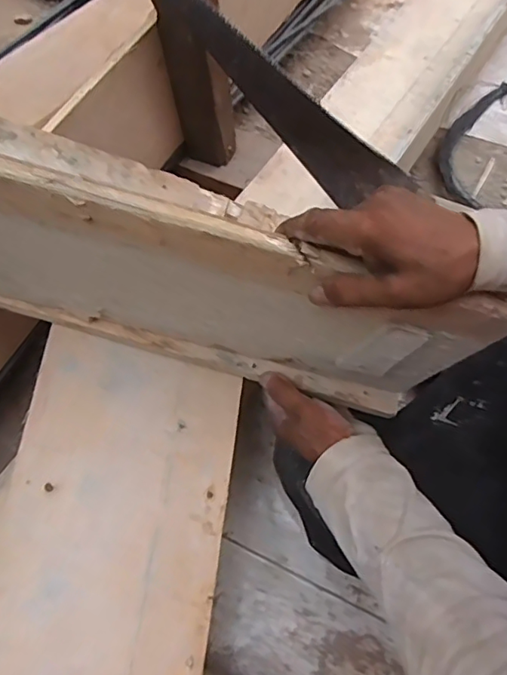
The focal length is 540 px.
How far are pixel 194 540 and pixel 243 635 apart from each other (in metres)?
0.197

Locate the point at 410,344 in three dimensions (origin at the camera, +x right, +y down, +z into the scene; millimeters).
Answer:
(132, 5, 447)

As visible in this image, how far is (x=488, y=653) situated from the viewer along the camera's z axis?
13.95 inches

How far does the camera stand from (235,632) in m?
0.637

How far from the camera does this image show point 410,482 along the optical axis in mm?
477

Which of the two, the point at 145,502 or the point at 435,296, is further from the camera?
the point at 145,502

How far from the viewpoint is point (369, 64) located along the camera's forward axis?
37.68 inches

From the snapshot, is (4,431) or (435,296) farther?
(4,431)

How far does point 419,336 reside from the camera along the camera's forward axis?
0.431 metres

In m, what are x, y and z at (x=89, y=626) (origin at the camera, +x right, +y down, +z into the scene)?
(-0.145, 0.255, 0.482)

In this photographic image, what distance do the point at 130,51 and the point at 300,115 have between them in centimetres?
25.0

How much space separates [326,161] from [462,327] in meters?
0.286

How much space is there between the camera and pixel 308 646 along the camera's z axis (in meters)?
0.623

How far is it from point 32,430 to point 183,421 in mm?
142

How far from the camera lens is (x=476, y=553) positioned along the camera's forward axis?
1.395 ft

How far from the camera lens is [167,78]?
0.736m

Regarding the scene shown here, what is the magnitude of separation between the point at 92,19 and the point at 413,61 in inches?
22.31

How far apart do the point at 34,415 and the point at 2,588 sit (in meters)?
0.151

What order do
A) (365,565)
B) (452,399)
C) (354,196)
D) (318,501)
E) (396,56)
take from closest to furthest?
1. (365,565)
2. (318,501)
3. (452,399)
4. (354,196)
5. (396,56)

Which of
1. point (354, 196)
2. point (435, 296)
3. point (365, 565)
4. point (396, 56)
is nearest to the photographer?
point (435, 296)

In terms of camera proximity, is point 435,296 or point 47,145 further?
point 47,145

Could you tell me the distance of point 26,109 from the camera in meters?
0.768

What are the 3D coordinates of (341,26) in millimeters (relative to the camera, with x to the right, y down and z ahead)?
(185, -654, 1106)
